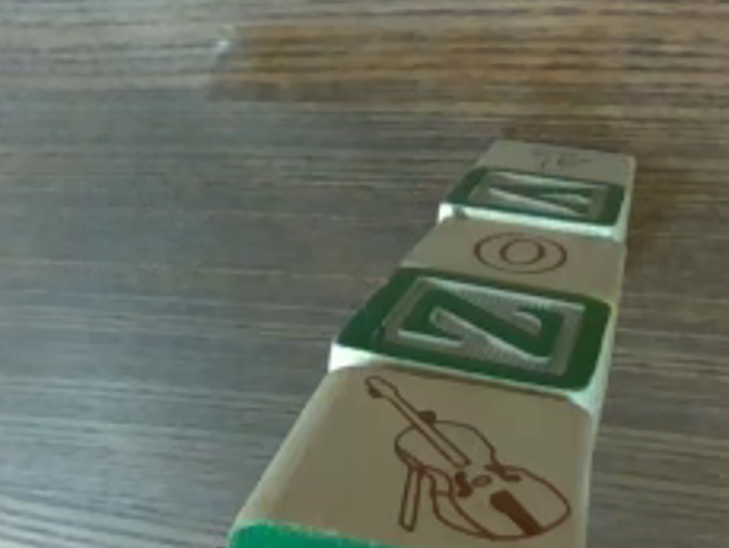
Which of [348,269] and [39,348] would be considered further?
[39,348]

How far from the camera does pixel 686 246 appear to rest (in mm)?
224

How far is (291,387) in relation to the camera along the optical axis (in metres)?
0.267

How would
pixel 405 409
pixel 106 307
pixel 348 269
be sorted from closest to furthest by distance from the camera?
pixel 405 409 < pixel 348 269 < pixel 106 307

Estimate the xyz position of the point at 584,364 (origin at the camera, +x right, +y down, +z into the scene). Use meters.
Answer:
(0.025, 0.010, 0.119)

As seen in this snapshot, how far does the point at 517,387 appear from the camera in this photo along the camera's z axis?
113 mm

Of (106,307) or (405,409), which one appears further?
(106,307)

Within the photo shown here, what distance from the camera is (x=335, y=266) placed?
252mm

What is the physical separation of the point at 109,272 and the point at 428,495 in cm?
19.4

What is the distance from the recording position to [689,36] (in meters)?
0.210

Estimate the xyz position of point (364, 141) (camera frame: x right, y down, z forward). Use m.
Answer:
(0.000, -0.031, 0.239)

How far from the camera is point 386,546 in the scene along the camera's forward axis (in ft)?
0.287

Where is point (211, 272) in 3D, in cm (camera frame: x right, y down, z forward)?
(-3.8, -0.1, 26.3)

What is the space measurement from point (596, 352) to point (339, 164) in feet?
0.429

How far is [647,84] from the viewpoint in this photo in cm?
21.5

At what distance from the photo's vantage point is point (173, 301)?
0.885 ft

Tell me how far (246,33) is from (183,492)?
12.8 centimetres

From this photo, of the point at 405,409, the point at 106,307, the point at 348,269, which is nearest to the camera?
the point at 405,409

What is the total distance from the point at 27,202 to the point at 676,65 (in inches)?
6.60

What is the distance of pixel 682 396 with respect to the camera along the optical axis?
23.5 cm

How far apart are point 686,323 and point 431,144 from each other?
0.229 feet

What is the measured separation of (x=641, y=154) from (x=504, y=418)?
0.129 m
